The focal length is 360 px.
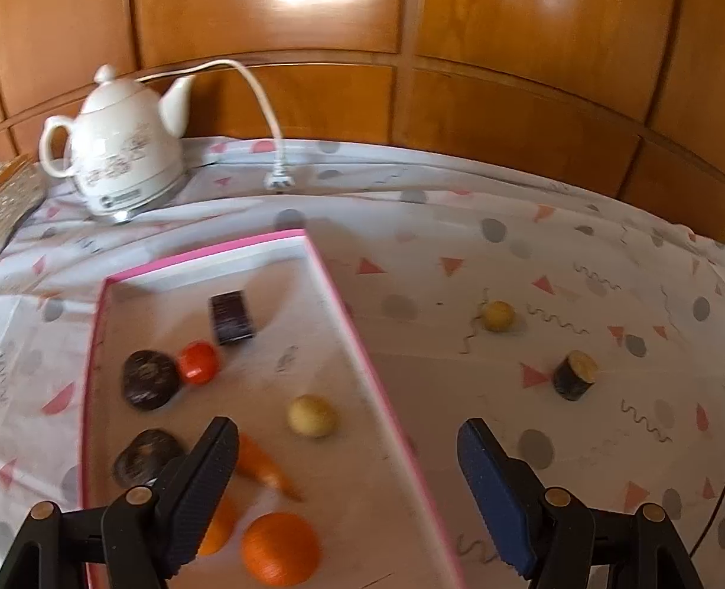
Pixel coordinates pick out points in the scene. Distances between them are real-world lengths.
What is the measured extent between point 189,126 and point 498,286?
18.85 inches

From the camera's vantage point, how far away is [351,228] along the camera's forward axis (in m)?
0.36

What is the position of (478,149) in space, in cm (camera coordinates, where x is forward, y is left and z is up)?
(47.6, -16.7, 21.0)

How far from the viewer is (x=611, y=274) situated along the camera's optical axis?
37.2 cm

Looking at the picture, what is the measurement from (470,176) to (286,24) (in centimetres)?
31.6

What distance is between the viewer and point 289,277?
0.31 meters

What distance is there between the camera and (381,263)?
1.109ft

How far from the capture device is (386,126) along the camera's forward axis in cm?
46.7

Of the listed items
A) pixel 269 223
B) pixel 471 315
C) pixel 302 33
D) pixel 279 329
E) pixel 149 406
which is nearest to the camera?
pixel 149 406

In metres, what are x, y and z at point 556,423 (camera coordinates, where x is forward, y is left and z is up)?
(0.232, -0.146, -0.093)

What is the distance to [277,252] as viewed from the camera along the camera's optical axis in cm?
31.4

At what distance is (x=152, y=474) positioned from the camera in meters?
0.15

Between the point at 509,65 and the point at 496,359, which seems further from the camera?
the point at 509,65

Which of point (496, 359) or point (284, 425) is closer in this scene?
point (284, 425)

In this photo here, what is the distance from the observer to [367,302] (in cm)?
29.9

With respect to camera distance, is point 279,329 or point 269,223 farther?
point 269,223

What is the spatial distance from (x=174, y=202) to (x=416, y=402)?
0.38 meters

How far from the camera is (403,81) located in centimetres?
42.3

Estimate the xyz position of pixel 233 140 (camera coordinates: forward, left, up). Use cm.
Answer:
(47.0, 18.4, 22.6)

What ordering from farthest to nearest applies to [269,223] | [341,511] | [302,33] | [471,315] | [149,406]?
[302,33], [269,223], [471,315], [149,406], [341,511]

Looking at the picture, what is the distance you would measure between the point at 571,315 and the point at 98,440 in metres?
0.41

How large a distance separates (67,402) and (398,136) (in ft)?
1.63

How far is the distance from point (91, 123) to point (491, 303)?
473 mm
